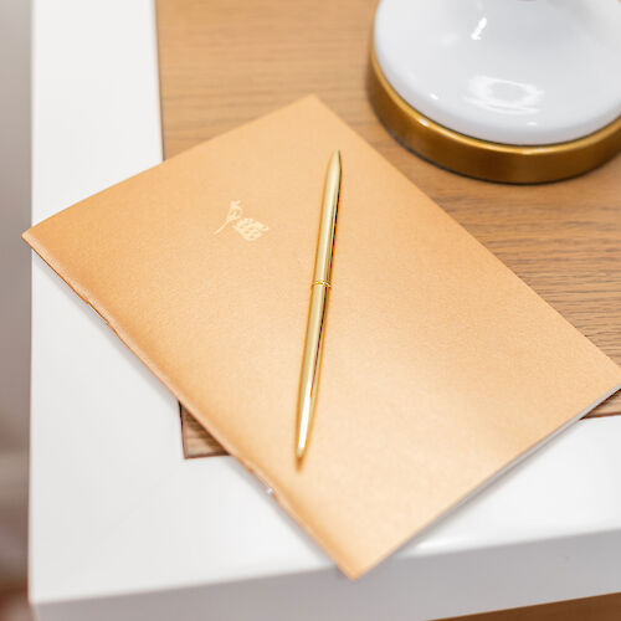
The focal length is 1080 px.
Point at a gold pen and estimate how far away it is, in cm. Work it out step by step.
Pixel: (318, 304)
Edges: (298, 461), (335, 150)
Apparent size = sqrt((335 - 298)**2 + (461 - 150)**2) = 313 px
True size ~ 12.0 cm
Depth = focal length * true size / apparent size = 1080 * 12.0 / 313 = 41.4 cm
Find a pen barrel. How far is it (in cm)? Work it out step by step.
Pixel: (312, 360)
Edges: (302, 450), (321, 283)
Apparent size = sqrt((321 - 302)**2 + (450 - 283)**2) = 168 px
True size ~ 6.3 cm
Depth = focal length * true size / apparent size = 1080 * 6.3 / 168 = 40.5 cm
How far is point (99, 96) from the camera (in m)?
0.509
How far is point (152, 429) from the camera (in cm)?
40.4
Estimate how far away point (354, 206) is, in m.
0.459
